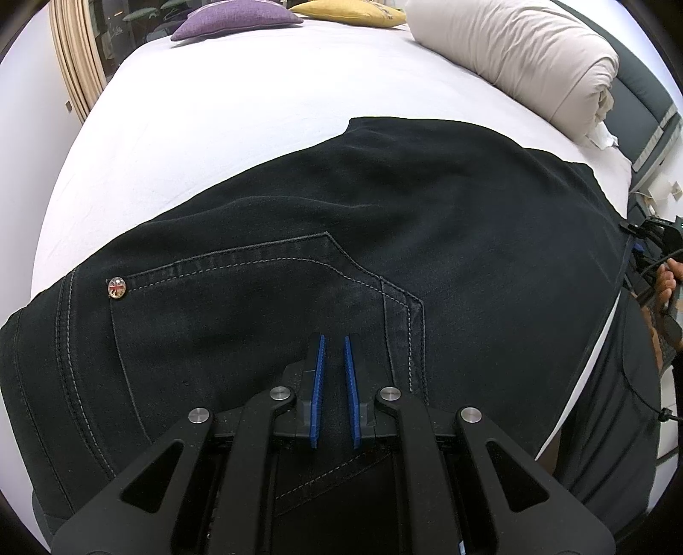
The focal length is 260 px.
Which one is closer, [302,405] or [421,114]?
[302,405]

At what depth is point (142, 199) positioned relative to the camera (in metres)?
0.203

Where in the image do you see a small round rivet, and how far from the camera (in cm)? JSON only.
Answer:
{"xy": [115, 287], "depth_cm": 9.8}

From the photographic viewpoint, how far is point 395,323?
12.7 cm

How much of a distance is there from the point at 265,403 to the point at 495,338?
0.134m

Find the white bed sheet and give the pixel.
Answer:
[234,106]

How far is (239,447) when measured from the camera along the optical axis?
53 millimetres

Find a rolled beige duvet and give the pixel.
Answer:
(524, 56)

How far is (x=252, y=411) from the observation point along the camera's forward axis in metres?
0.067

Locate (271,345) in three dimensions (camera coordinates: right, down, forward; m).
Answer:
(-0.028, 0.031, 0.113)

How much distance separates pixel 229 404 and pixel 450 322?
11.8cm

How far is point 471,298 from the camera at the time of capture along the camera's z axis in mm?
140

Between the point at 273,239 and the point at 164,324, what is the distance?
0.067 metres

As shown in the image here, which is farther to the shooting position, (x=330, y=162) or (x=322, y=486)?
(x=330, y=162)

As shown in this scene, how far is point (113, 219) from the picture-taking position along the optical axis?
19.0cm

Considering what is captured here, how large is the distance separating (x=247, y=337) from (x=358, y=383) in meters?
0.055

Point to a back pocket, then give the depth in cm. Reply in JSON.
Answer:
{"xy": [239, 307], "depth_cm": 11.3}

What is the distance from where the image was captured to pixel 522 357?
0.440 ft

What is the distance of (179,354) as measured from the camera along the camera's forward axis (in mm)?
101

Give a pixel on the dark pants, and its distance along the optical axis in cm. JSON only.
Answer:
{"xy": [383, 239], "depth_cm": 14.2}

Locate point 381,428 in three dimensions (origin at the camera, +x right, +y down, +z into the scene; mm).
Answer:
(14, 44, 66)

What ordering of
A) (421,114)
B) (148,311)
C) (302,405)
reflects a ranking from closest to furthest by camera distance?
(302,405)
(148,311)
(421,114)
